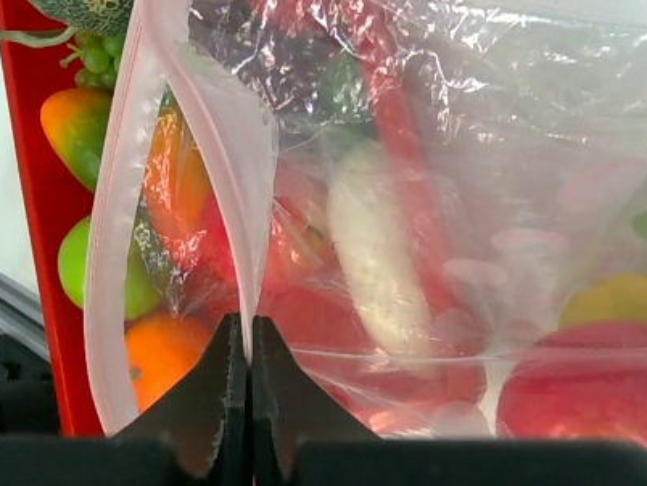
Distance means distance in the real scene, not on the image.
Measure how far the spot at (589, 264) and the spot at (82, 388) are from each other.
~327 millimeters
At what distance from the camera does the spot at (60, 340) appear?
~424 millimeters
Between the spot at (39, 68) and the spot at (13, 382), how far is it?
~258 millimeters
Compute the norm of the vector from the spot at (60, 340) to the spot at (646, 322).
~353 millimeters
Tell me how far into the scene the spot at (82, 388) sits, measured from the camera.
~423 millimeters
What distance separates the spot at (441, 139) from the camera?
~342 millimeters
How far is the spot at (646, 322) from me, looking through this camera?
~284 millimeters
